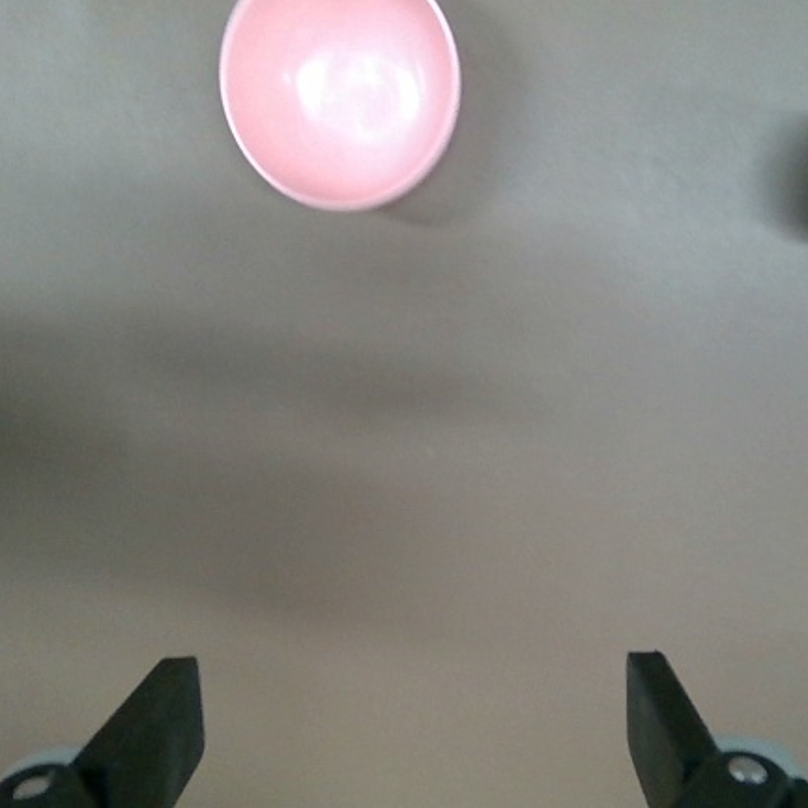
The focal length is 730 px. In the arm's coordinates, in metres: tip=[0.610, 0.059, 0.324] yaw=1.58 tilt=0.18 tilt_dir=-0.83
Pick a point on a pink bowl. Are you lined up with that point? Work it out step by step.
Pink bowl: at (337, 60)
Going straight down, the gripper lands at: (510, 373)
Gap right in the picture ≈ -0.101 m
Gap up in the picture ≈ 0.193 m
Picture right, in the arm's axes = (cos(yaw), sin(yaw)) = (cos(1.58), sin(1.58)) = (-0.009, 1.000)
Picture up, in the arm's axes = (-sin(yaw), cos(yaw)) = (-1.000, -0.009)
Move = gap right · picture right + gap up · picture up = -0.101 · (-0.009, 1.000) + 0.193 · (-1.000, -0.009) = (-0.192, -0.103) m
Target = tip + move = (0.610, 0.059) + (-0.192, -0.103) = (0.418, -0.044) m
Distance to move = √((-0.192)² + (-0.103)²) = 0.218 m
Lined up (within 0.02 m)? 0.218 ≥ 0.02, so no
